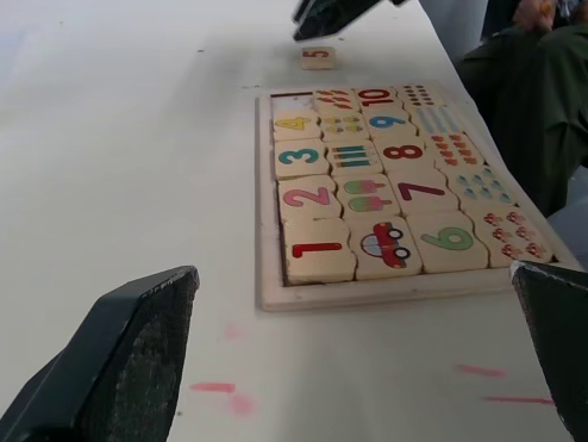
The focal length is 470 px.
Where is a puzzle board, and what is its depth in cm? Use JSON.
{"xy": [387, 204], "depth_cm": 22.1}
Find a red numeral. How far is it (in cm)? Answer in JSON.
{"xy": [307, 248], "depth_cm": 19.9}
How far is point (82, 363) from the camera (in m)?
0.061
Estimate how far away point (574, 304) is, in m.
0.080
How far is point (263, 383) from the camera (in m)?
0.155
